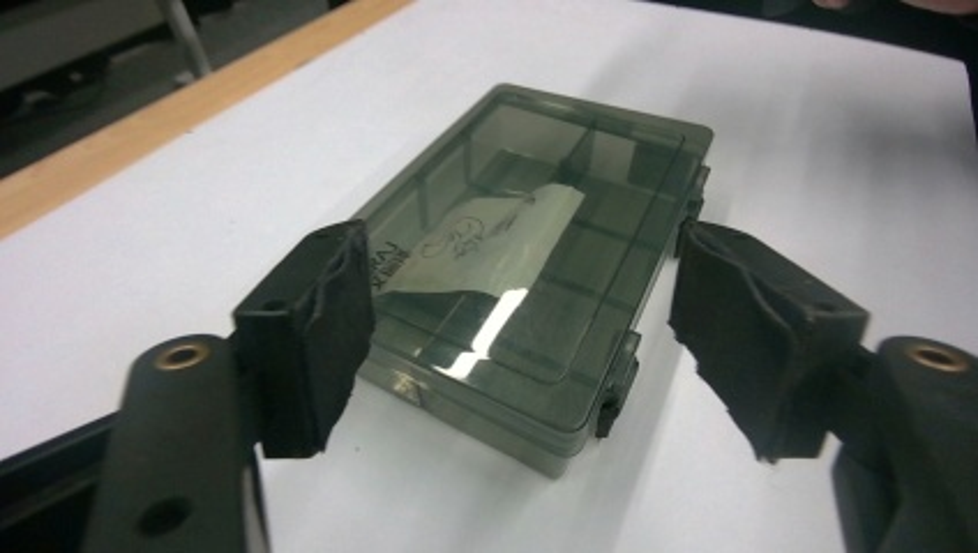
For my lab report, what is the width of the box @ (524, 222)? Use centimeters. 14.4
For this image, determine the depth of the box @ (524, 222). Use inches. 9.0
